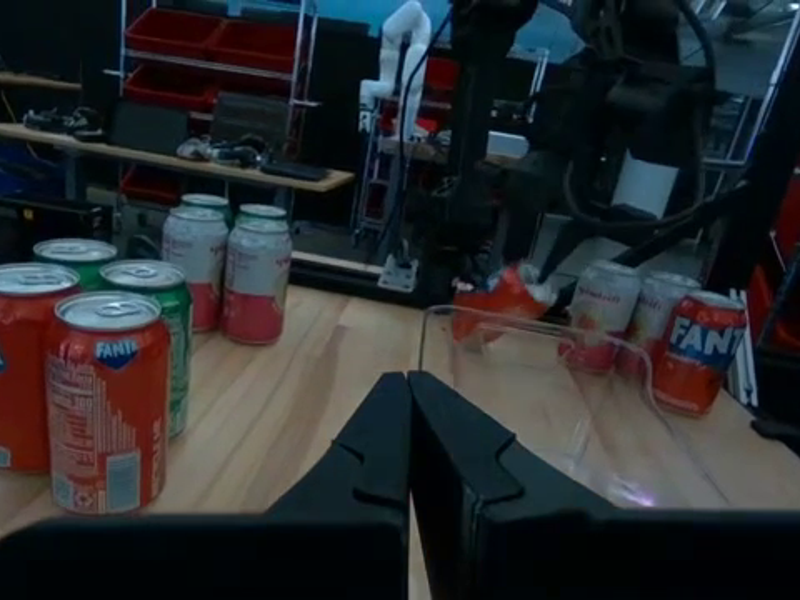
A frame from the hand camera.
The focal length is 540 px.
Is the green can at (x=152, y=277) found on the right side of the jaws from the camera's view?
Nope.

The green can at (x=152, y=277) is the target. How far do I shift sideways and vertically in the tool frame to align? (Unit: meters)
Left by 0.139 m, down by 0.047 m.

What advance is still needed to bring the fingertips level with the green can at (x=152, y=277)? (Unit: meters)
Approx. 0.238 m.

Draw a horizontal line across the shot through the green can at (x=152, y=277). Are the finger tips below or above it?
Below.

